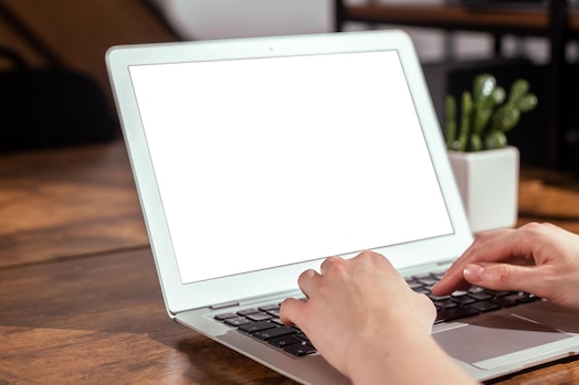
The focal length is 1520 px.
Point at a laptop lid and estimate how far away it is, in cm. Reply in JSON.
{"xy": [283, 160], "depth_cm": 136.9}
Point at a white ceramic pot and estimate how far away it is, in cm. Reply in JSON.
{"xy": [487, 186], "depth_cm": 160.5}
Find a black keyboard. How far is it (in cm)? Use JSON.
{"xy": [420, 282], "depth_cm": 132.7}
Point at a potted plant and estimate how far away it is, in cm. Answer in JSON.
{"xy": [486, 149], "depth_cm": 164.1}
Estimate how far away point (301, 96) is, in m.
1.404
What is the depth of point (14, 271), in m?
1.489
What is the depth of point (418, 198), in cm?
142.4
